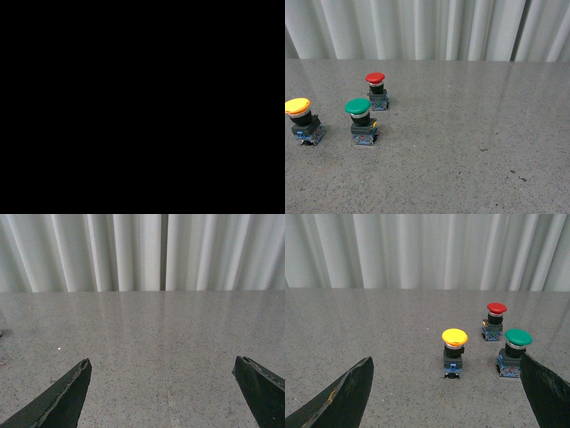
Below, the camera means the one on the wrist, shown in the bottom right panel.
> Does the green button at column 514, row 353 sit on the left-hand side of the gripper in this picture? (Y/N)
N
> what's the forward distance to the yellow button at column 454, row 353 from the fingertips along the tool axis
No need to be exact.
Around 0.13 m to go.
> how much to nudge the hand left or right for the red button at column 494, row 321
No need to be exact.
Probably 0.13 m to the right.
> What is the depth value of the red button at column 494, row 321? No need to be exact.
0.36 m or so.
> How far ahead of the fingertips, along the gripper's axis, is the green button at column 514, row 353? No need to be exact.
0.14 m along the approach axis.
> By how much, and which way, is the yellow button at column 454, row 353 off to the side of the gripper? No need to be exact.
From here, 0.03 m to the right.
